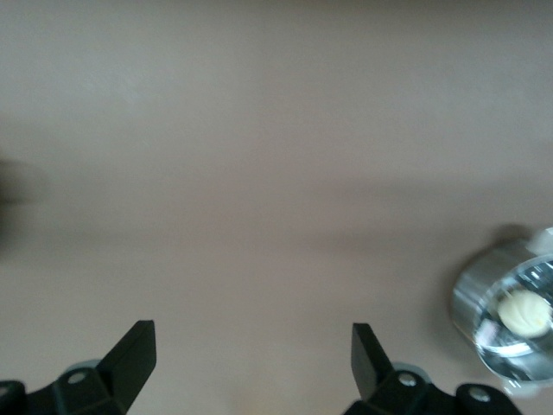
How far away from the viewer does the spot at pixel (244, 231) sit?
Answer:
about 57.6 cm
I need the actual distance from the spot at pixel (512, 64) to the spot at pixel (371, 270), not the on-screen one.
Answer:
about 39.9 cm
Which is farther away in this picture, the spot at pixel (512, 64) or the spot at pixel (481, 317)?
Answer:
the spot at pixel (481, 317)
